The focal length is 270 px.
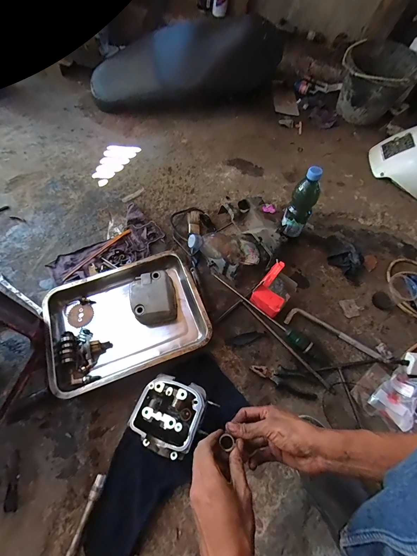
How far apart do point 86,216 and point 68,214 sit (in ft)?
0.207

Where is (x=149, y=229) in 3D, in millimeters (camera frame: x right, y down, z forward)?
(-173, -143, 775)

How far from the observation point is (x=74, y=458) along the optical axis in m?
0.513

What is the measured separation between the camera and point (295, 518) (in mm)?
482

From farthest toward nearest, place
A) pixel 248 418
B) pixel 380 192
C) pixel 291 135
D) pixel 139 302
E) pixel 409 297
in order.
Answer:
1. pixel 291 135
2. pixel 380 192
3. pixel 409 297
4. pixel 139 302
5. pixel 248 418

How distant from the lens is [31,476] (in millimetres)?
501

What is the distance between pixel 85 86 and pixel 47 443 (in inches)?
52.80

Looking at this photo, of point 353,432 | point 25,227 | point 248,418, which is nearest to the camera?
point 353,432

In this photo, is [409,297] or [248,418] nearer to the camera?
[248,418]

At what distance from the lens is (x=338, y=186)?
93.5 cm

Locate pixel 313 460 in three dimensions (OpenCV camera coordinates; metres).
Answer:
(0.143, 0.248, 0.360)

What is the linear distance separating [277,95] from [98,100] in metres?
0.745

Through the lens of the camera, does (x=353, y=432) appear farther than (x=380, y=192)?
No

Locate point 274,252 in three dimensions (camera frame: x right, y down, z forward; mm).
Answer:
(172, -66, 688)

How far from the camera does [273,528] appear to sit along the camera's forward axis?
47.4 cm

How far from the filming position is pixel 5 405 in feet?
1.790

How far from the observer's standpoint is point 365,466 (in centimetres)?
34.5

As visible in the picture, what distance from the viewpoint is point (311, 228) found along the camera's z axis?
2.799ft

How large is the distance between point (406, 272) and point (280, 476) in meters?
0.627

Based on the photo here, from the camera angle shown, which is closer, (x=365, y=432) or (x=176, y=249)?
(x=365, y=432)

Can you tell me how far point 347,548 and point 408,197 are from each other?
0.973m

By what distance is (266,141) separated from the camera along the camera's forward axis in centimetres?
100.1

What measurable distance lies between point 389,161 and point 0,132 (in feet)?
4.651
